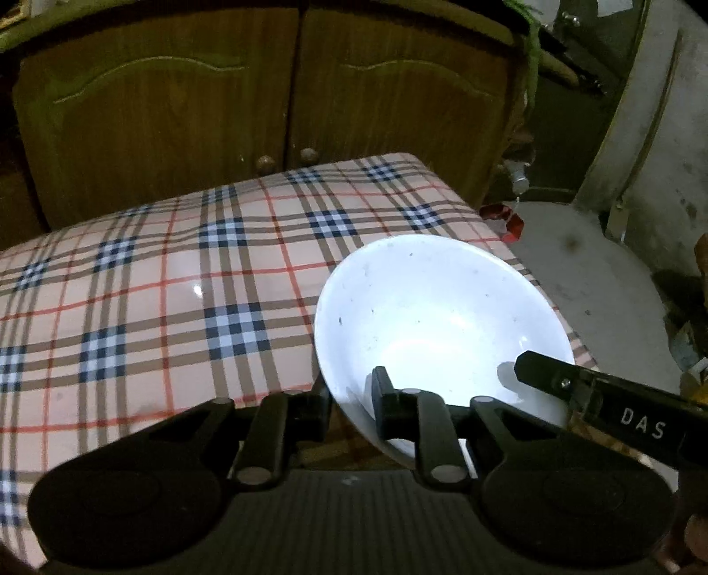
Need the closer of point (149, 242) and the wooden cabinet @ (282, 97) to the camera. point (149, 242)
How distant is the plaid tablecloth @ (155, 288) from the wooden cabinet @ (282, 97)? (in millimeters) around 292 millimetres
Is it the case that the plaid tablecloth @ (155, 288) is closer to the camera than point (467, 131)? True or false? true
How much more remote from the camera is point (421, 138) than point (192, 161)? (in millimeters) around 92 millimetres
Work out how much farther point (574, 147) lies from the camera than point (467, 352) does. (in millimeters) around 1094 millimetres
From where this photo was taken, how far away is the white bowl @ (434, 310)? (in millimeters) around 208 millimetres
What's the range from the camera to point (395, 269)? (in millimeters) around 199 millimetres
